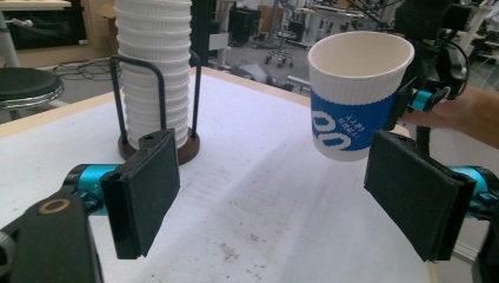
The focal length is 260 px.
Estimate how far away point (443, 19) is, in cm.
22.7
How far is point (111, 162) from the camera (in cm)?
31.6
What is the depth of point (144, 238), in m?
0.076
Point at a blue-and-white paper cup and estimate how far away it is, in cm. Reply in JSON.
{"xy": [359, 60], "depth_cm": 21.2}
